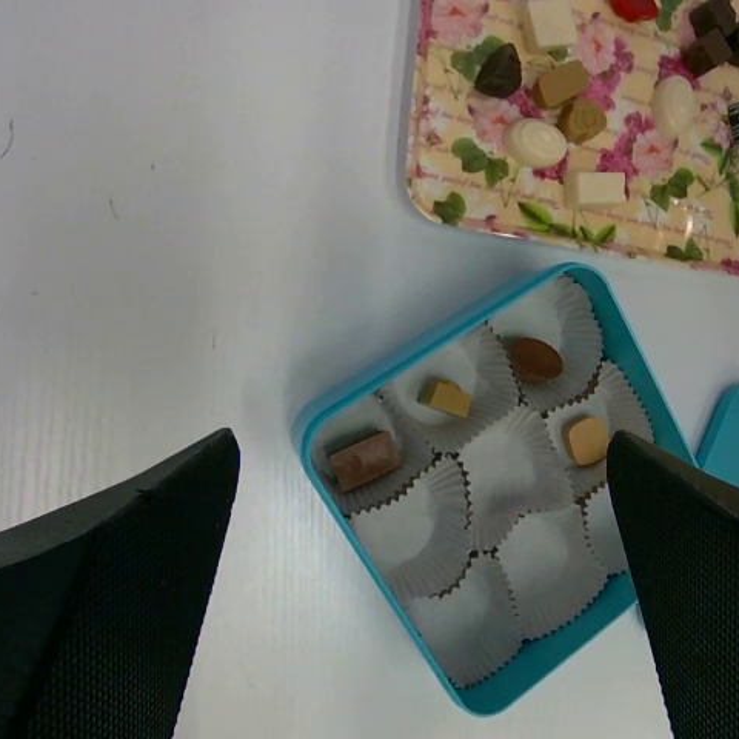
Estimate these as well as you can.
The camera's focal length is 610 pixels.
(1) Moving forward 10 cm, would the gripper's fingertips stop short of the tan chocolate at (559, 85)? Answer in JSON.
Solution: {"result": true}
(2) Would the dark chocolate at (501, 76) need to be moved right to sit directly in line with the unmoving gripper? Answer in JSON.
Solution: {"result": false}
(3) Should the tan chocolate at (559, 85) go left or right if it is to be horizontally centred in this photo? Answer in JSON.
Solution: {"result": "left"}
